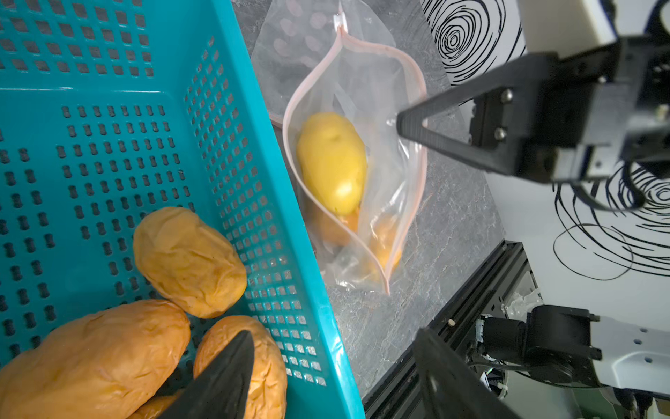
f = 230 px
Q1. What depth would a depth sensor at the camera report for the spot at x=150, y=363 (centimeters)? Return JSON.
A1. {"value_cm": 14.7}

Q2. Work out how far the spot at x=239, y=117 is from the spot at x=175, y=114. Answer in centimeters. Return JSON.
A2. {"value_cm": 10.5}

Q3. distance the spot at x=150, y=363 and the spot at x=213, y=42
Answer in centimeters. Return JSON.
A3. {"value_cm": 20.7}

